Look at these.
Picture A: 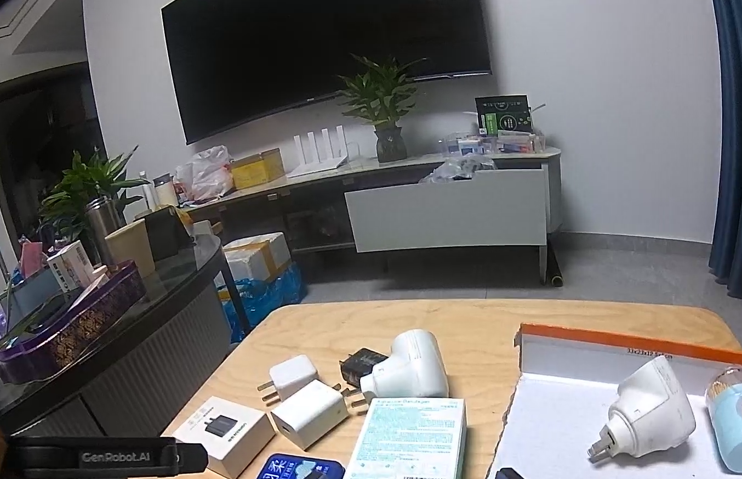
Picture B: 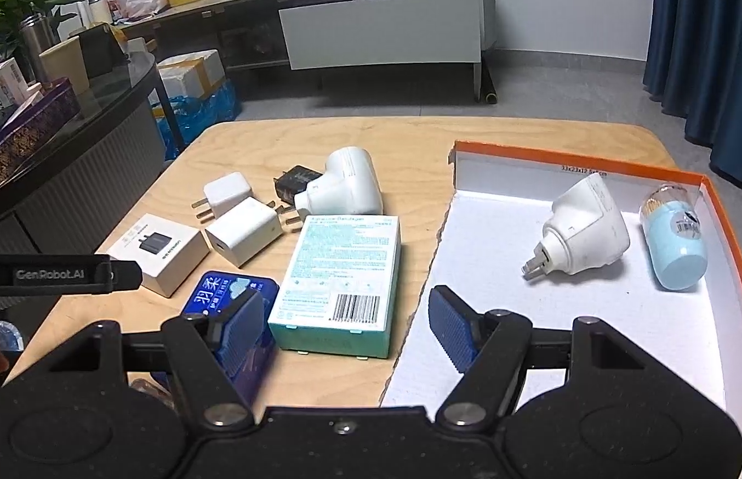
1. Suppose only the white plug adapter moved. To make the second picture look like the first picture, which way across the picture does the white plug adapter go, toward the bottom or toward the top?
toward the bottom
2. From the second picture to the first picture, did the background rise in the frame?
no
